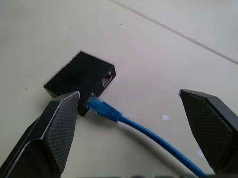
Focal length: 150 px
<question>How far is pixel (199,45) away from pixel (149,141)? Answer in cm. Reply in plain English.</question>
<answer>The segment joining pixel (199,45) and pixel (149,141) has a length of 13.9 cm.</answer>
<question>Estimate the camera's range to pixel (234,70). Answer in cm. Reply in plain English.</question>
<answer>The distance from the camera to pixel (234,70) is 15.4 cm.</answer>
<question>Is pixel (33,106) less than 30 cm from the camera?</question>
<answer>yep</answer>
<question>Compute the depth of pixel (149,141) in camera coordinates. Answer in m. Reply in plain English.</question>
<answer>The range from the camera to pixel (149,141) is 0.125 m.</answer>
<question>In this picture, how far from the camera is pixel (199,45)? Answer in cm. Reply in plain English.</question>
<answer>The estimated depth of pixel (199,45) from the camera is 18.3 cm.</answer>
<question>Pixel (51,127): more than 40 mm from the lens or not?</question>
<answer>yep</answer>
